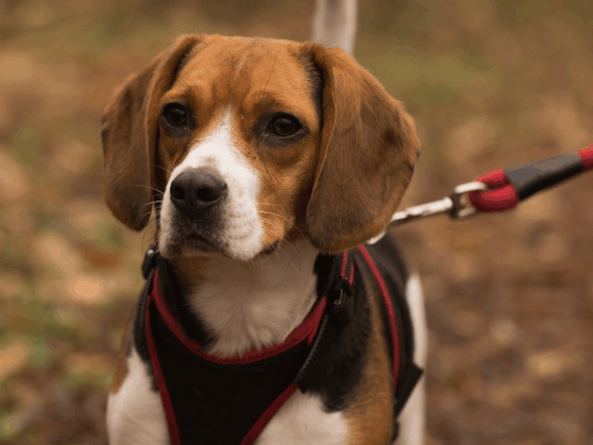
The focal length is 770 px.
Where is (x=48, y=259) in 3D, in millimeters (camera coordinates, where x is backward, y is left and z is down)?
(-6482, 2117, 317)

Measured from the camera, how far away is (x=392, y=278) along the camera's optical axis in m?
3.29

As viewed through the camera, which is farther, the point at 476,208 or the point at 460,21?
the point at 460,21

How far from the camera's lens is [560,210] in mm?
10053

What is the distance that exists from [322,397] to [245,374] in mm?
266

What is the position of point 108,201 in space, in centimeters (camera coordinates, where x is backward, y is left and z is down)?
(-270, 66, -7)

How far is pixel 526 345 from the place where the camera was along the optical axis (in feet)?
22.7

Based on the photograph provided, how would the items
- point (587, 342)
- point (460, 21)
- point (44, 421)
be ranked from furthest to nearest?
1. point (460, 21)
2. point (587, 342)
3. point (44, 421)

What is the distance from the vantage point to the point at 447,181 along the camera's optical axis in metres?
9.98

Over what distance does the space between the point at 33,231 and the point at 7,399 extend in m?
2.38

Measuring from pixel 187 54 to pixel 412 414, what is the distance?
6.08 feet

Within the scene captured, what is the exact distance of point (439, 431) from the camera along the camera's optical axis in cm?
559

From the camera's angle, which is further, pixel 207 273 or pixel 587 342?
pixel 587 342

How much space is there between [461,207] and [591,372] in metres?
3.85

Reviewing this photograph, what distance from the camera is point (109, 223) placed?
24.0ft

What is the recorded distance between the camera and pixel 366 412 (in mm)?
2557

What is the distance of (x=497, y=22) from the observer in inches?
562

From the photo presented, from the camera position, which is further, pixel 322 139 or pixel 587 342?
pixel 587 342

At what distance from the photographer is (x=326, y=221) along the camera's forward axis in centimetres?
242

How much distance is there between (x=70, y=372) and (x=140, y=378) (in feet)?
9.52

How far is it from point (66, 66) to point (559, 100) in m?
8.14

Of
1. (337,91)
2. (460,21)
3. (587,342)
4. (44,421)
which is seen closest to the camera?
(337,91)

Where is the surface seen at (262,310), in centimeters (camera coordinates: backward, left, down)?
(-255, 11, 29)
